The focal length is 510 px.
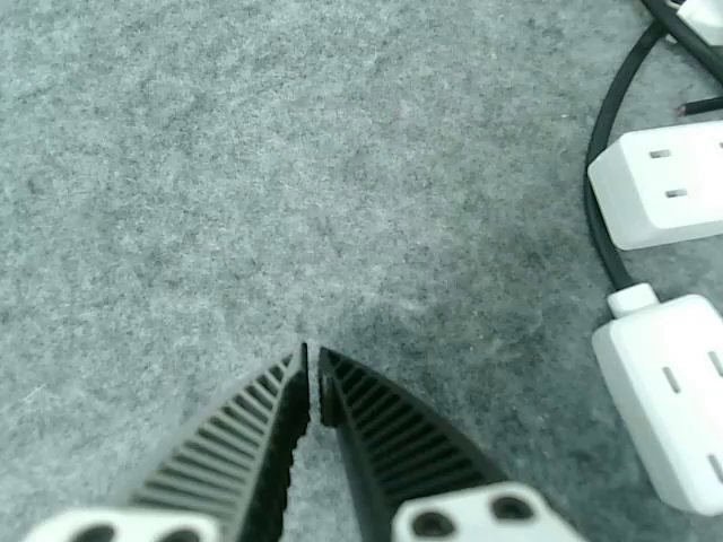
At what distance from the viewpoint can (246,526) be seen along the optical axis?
7.5cm

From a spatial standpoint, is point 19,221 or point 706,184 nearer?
point 706,184

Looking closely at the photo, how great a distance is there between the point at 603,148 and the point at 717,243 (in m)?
0.043

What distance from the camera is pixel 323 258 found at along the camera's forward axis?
0.154m

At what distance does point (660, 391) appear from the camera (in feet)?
0.399

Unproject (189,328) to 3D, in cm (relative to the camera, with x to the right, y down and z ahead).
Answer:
(-5.0, 1.6, 15.1)

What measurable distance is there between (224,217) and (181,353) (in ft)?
0.142

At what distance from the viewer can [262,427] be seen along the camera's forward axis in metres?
0.096

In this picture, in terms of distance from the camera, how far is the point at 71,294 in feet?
0.512

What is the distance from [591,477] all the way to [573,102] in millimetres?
111

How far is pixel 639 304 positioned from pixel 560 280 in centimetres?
2.1

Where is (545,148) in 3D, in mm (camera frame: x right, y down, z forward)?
(58, -39, 159)

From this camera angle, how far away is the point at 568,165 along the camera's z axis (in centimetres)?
15.7

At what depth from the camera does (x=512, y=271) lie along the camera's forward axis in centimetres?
15.0

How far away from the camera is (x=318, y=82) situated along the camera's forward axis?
0.169m

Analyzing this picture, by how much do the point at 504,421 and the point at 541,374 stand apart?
0.017 m

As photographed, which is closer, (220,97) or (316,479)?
(316,479)

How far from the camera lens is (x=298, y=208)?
0.520 ft

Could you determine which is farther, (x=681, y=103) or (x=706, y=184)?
(x=681, y=103)

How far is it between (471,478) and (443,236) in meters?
0.083

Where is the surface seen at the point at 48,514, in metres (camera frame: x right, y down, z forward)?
(-0.086, 0.066, 0.140)
